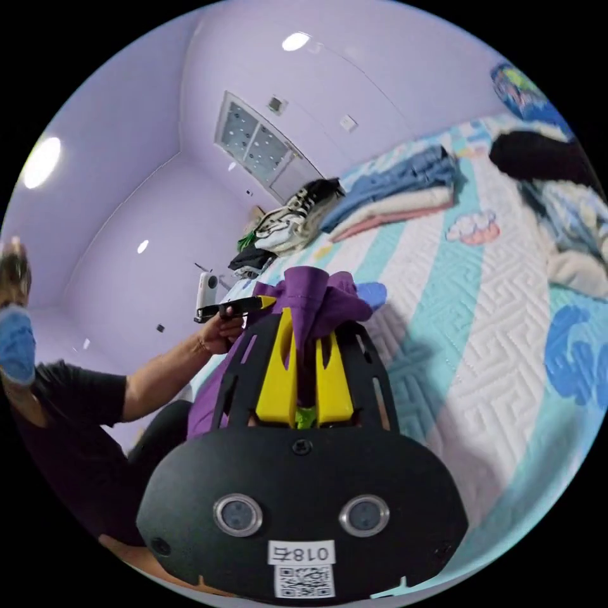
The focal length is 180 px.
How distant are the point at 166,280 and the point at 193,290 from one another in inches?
18.42

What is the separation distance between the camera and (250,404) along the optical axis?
0.06 m

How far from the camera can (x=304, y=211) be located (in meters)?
0.55

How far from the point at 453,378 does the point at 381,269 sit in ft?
0.67

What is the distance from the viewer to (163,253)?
213.1cm

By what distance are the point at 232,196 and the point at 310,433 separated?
11.053ft

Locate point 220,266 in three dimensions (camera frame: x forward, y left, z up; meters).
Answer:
(2.572, 1.342, 0.689)

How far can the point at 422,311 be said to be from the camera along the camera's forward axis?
0.577 ft

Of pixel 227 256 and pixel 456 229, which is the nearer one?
pixel 456 229

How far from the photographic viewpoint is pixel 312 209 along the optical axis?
1.893 ft

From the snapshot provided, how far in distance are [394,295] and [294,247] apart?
0.52 meters

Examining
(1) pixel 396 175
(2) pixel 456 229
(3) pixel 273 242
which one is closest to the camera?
(2) pixel 456 229

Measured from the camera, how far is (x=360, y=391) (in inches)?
2.66

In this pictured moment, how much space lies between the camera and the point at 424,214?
0.26 metres

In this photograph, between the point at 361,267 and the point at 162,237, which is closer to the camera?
the point at 361,267

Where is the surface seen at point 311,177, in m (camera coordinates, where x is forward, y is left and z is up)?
(1.509, -0.063, 1.346)

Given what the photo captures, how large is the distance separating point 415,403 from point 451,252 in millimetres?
196

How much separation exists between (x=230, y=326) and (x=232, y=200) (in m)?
3.06

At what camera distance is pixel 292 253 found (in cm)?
69.6

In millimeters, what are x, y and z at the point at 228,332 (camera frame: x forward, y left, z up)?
(346, 159, -43)

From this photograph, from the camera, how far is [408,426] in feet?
0.38

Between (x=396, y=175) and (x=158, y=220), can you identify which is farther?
(x=158, y=220)

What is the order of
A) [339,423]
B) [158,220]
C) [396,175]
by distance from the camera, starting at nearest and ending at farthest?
[339,423] → [396,175] → [158,220]
